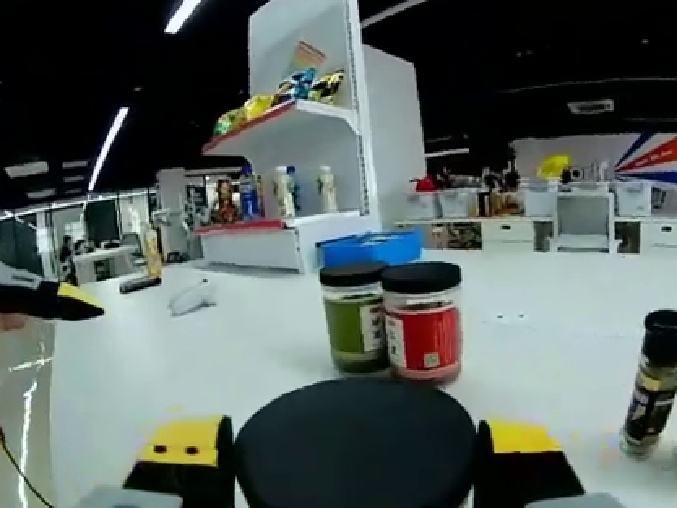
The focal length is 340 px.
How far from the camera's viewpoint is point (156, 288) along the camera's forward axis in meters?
1.084

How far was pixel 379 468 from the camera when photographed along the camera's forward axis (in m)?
0.087

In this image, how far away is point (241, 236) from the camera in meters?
1.238

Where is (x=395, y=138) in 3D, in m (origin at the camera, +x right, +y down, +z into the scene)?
(0.553, -1.141, 3.225)

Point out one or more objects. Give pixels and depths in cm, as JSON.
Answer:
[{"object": "white table", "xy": [551, 354], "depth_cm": 34.2}]

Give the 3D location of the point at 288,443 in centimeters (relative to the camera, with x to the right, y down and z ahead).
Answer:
(-1.8, 6.4, 10.3)

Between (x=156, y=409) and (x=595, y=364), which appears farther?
(x=156, y=409)

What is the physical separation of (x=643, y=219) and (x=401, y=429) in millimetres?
2362

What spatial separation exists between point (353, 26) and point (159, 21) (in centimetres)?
229.1

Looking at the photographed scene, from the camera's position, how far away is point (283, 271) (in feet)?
3.665

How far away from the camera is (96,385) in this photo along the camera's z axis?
0.382 metres

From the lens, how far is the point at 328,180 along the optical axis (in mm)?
1229

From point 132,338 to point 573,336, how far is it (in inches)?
29.83

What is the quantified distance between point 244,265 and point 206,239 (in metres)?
0.317

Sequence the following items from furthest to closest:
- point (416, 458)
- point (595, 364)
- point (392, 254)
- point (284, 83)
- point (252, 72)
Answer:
1. point (252, 72)
2. point (284, 83)
3. point (392, 254)
4. point (595, 364)
5. point (416, 458)

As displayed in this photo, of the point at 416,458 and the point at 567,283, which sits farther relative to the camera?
the point at 567,283

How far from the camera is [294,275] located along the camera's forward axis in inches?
41.18

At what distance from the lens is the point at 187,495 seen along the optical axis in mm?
54
